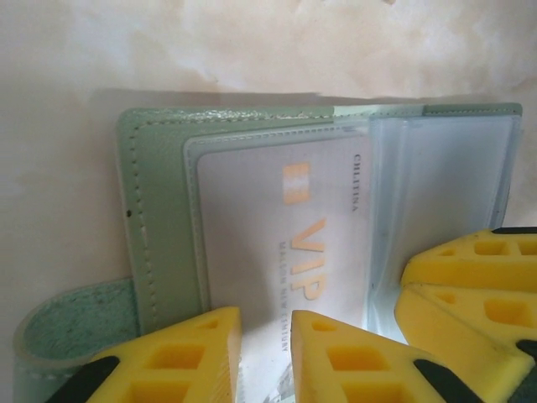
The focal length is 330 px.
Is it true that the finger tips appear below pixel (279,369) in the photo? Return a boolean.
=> False
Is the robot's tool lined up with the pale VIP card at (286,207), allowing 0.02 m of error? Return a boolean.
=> False
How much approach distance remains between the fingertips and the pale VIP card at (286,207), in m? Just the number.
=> 0.014
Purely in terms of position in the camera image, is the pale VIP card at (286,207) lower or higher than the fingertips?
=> Higher
